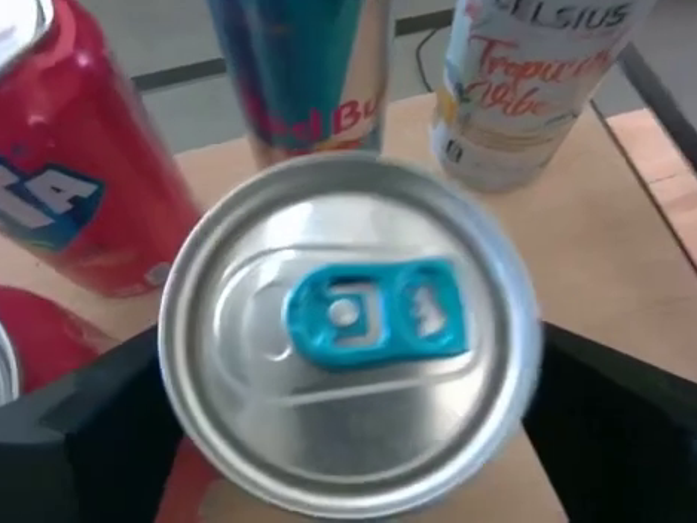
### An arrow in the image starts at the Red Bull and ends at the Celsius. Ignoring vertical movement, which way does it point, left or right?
right

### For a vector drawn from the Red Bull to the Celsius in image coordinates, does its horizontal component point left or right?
right

